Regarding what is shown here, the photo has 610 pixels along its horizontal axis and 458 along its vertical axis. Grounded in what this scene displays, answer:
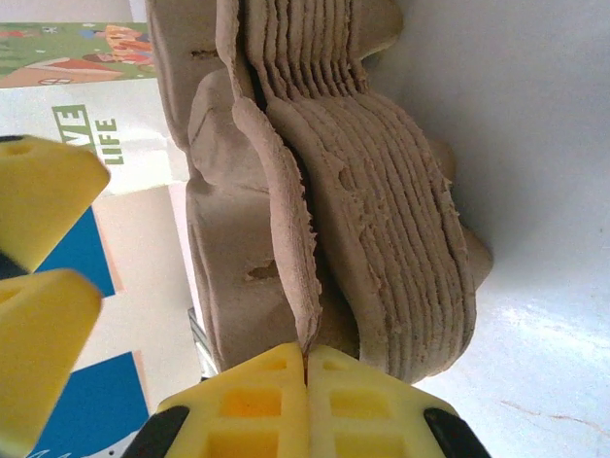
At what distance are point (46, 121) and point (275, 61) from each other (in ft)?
0.913

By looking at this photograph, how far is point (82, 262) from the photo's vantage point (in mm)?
675

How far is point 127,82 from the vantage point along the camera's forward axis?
316mm

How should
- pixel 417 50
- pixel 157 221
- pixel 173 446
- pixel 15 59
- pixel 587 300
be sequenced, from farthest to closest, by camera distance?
pixel 157 221 → pixel 15 59 → pixel 417 50 → pixel 587 300 → pixel 173 446

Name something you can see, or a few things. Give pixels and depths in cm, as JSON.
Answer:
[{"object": "top carrier", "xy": [285, 219], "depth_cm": 8.7}]

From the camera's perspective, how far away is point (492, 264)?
15.2 cm

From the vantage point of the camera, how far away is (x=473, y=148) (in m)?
0.148

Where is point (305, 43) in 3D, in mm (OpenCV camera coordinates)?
(0, -56, 114)

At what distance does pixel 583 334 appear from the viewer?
129 millimetres

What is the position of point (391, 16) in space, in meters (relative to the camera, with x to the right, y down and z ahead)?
(0.033, -0.082, 0.146)

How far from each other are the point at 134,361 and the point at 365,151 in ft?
2.595

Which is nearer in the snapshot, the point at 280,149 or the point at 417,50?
the point at 280,149

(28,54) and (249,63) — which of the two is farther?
(28,54)

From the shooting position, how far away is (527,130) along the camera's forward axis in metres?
0.129

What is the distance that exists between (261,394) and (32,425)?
2.22 inches

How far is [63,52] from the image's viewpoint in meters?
0.352

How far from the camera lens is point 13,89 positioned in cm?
27.9

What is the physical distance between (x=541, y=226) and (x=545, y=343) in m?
0.045
